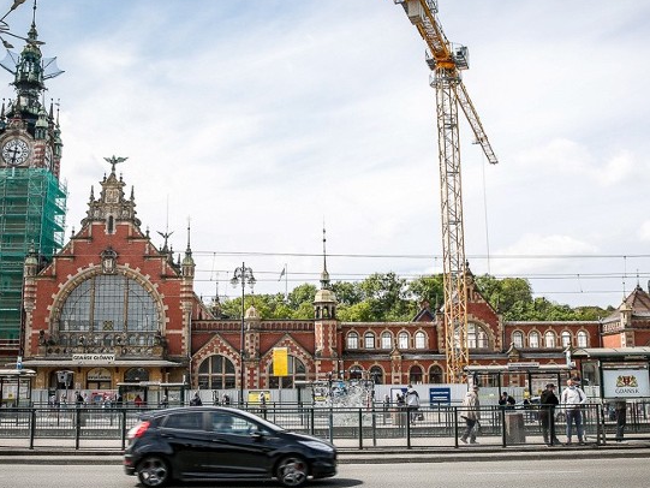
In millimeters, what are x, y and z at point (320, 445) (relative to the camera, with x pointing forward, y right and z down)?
(15331, -95, 3950)

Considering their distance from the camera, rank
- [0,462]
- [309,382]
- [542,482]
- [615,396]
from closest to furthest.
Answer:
1. [542,482]
2. [0,462]
3. [615,396]
4. [309,382]

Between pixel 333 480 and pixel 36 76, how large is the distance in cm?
7305

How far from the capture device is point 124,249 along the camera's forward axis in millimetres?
61705

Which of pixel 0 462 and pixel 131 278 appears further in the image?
pixel 131 278

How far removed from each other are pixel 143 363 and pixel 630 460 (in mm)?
44408

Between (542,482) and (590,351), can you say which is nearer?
(542,482)

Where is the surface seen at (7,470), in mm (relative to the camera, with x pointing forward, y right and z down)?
(18363, -7452, 5321)

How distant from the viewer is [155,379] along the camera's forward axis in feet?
195

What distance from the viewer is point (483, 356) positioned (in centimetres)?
6488

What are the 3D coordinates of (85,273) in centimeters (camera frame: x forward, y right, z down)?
(6113, -1874, 231)

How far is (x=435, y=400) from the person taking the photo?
1548 inches

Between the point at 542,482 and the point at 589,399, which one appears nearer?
the point at 542,482

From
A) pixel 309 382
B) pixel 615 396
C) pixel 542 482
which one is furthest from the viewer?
pixel 309 382

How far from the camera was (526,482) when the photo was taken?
15.2m

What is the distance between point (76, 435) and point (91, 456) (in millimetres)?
1907

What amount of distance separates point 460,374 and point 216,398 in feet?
85.7

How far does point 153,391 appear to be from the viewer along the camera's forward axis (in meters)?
47.3

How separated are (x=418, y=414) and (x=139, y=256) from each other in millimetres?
40777

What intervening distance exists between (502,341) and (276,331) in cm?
1929

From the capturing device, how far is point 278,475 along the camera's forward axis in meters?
15.0

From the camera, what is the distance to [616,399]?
23.8m

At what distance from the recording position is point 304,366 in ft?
204
